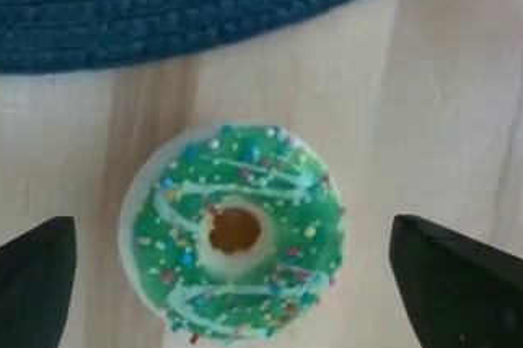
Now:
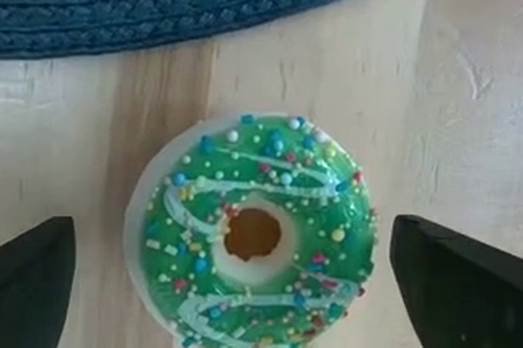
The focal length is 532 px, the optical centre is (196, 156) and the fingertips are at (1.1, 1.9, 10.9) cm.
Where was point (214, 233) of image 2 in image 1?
[199, 230]
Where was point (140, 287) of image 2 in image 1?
[133, 278]
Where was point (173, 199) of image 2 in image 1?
[161, 200]
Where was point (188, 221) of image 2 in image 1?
[174, 220]
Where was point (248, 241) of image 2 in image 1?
[230, 237]
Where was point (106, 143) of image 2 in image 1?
[104, 148]
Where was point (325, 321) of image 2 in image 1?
[298, 307]
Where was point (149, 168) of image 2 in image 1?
[140, 172]
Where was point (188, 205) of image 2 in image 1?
[174, 206]
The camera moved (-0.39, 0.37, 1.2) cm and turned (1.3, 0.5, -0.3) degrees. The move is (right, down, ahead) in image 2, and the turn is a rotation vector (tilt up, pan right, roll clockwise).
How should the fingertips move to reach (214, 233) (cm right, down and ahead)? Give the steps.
Match in image 1: (199, 230)
Lens distortion: small
Corrected for the turn = (199, 230) rotated by (-1.3, -0.5, 0.3) degrees = (194, 242)
Parallax in x = 194 - 214 = -20 px
Pixels from centre = 194 - 196 = -2 px
Depth = (focal length · move right - pixels from centre · move ahead) / parallax = (532 · (-0.39) - (-2) · 1.2) / (-20) = (-207.48 - (-2.4)) / (-20) = -205.08 / (-20) = 10.3 cm
Right of the camera = (x - centre x) · depth / focal length = (214 - 196) · 10.3 / 532 = 0.3 cm
Down from the camera = (y - centre y) · depth / focal length = (233 - 156) · 10.3 / 532 = 1.5 cm
Offset = (right, down, depth) - fingertips = (0.3, 1.5, 10.3) - (1.1, 1.9, 10.9) = (-0.8, -0.4, -0.6) cm
If I closed now, would that point be between the fingertips? yes
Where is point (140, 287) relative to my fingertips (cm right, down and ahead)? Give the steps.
Match in image 1: (133, 278)
Lens distortion: small
Corrected for the turn = (133, 278) rotated by (-1.3, -0.5, 0.3) degrees = (127, 291)
Parallax in x = 127 - 140 = -13 px
Pixels from centre = 127 - 196 = -69 px
Depth = (focal length · move right - pixels from centre · move ahead) / parallax = (532 · (-0.39) - (-69) · 1.2) / (-13) = (-207.48 - (-82.8)) / (-13) = -124.68 / (-13) = 9.6 cm
Right of the camera = (x - centre x) · depth / focal length = (140 - 196) · 9.6 / 532 = -1.0 cm
Down from the camera = (y - centre y) · depth / focal length = (287 - 156) · 9.6 / 532 = 2.4 cm
Offset = (right, down, depth) - fingertips = (-1.0, 2.4, 9.6) - (1.1, 1.9, 10.9) = (-2.1, 0.5, -1.3) cm
If I closed now, would that point be between the fingertips? maybe
